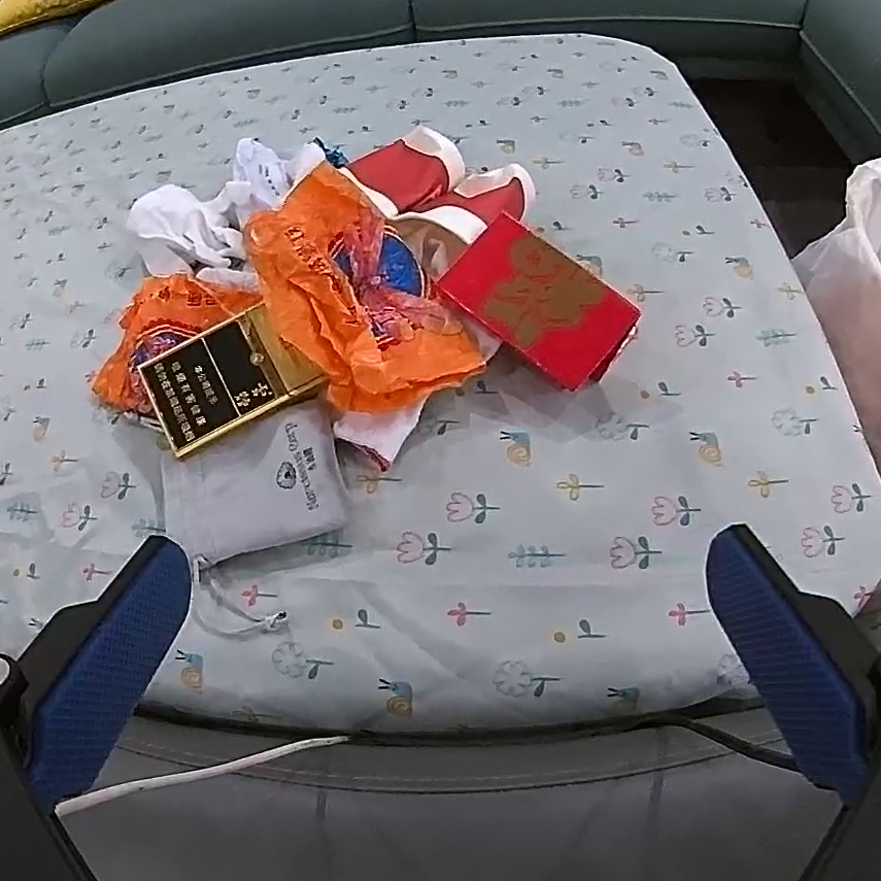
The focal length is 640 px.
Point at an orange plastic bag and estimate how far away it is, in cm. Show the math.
Location: (346, 291)
Edge pixels: (295, 347), (414, 257)
Span in the image = sqrt((414 - 295)^2 + (347 - 257)^2) = 149 px
Real span ≈ 8.1 cm
Distance from the camera = focal length * real span / span in the image = 640 * 8.1 / 149 = 34.8 cm
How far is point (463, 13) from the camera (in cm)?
89.6
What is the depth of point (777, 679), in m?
0.077
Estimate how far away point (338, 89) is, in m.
0.545
